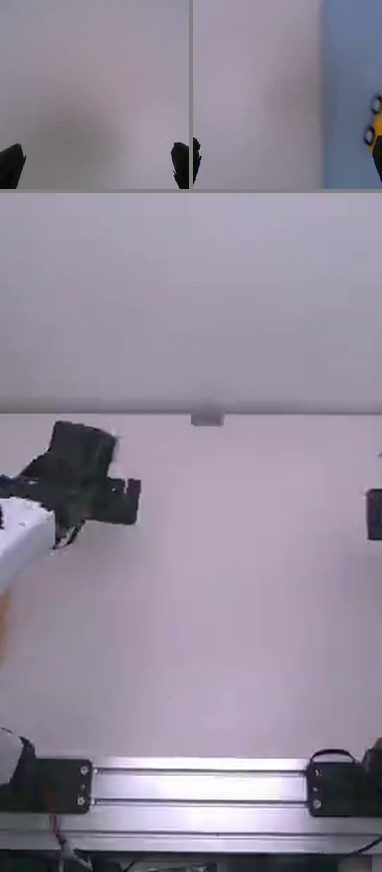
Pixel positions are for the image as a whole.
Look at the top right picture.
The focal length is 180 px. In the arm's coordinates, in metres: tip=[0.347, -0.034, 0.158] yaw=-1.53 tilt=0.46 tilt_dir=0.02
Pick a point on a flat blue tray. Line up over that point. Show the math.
Flat blue tray: at (369, 35)
Where the gripper would land: (286, 102)
Offset right in the image ≈ 0.138 m
Offset up in the image ≈ 0.107 m
Image right, in the arm's axes = (cos(yaw), sin(yaw)) = (cos(-1.53), sin(-1.53)) = (0.041, -0.999)
Image up, in the arm's axes = (-sin(yaw), cos(yaw)) = (0.999, 0.041)
Move = offset right × image right + offset up × image up = 0.138 × (0.041, -0.999) + 0.107 × (0.999, 0.041) = (0.113, -0.133) m
Goal = tip + move = (0.347, -0.034) + (0.113, -0.133) = (0.460, -0.167) m
Distance to move = √(0.113² + (-0.133)²) = 0.175 m
Lined up to begin with (within 0.02 m)? 0.175 ≥ 0.02, so no
